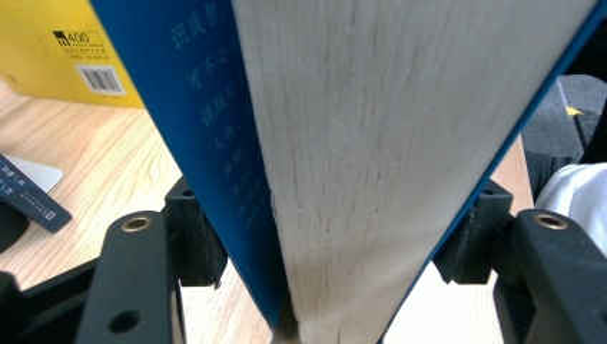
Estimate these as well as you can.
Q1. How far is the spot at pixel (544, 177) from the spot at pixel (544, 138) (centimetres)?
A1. 109.1 centimetres

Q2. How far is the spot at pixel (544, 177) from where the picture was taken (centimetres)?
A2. 32.7 centimetres

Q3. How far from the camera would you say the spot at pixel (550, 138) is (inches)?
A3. 46.4 inches

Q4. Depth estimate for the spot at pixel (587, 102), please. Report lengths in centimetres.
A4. 131.3 centimetres

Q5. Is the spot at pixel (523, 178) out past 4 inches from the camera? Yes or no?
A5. yes

